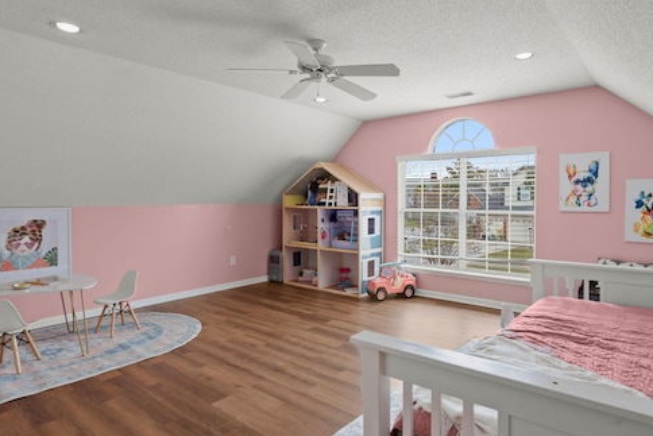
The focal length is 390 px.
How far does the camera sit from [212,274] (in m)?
5.40

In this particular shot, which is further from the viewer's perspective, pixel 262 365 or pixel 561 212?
pixel 561 212

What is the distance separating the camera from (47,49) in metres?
2.90

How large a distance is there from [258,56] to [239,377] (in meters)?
2.32

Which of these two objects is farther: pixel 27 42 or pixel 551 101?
pixel 551 101

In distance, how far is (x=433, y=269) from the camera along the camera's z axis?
477 centimetres

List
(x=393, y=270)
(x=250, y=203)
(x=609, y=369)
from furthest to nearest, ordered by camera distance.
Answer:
(x=250, y=203), (x=393, y=270), (x=609, y=369)

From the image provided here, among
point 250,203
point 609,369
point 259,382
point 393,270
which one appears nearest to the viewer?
point 609,369

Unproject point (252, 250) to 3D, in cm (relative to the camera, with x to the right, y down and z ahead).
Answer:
(-104, 46, 583)

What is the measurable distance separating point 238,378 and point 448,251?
3.00 m

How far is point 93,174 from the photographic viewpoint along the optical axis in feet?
13.3

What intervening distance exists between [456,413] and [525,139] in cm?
356

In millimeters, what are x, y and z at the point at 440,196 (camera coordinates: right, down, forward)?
(1438, -273, 4802)

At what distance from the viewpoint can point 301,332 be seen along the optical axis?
3.71 meters

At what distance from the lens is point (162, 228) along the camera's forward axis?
194 inches

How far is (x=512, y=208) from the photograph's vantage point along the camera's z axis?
167 inches

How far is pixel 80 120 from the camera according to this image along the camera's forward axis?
3.47m

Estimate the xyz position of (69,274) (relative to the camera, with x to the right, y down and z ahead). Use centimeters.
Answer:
(-245, 54, 405)

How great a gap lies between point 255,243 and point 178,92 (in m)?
2.70

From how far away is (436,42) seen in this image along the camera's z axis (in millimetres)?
2581

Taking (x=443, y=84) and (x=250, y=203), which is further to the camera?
(x=250, y=203)

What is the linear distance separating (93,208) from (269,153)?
1.96 m

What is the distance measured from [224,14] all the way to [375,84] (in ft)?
5.50
